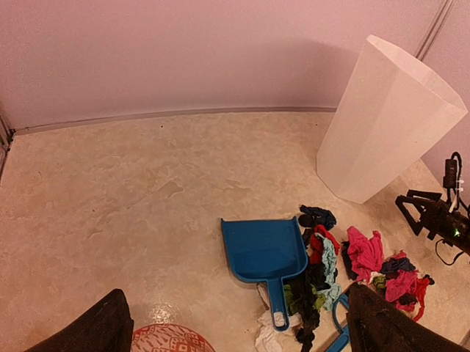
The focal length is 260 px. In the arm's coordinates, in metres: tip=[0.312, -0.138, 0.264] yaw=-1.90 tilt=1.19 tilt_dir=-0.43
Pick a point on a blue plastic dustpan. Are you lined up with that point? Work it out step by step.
Blue plastic dustpan: at (266, 252)
Spot straight below the gripper: (194, 342)
Error right in the picture ≈ 0.106 m
Error up in the picture ≈ 0.143 m
Picture right, in the arm's axes = (cos(yaw), sin(yaw)) = (cos(-1.90), sin(-1.90)) = (-0.323, -0.946)
Picture up, in the arm's axes = (-sin(yaw), cos(yaw)) = (0.946, -0.323)
Move = error right × picture right + error up × picture up = 0.106 × (-0.323, -0.946) + 0.143 × (0.946, -0.323) = (0.101, -0.146) m
Goal = tip + move = (0.312, -0.138) + (0.101, -0.146) = (0.413, -0.284) m
Distance to move = √(0.101² + (-0.146)²) = 0.178 m
Lined up (within 0.02 m)? 0.178 ≥ 0.02, so no
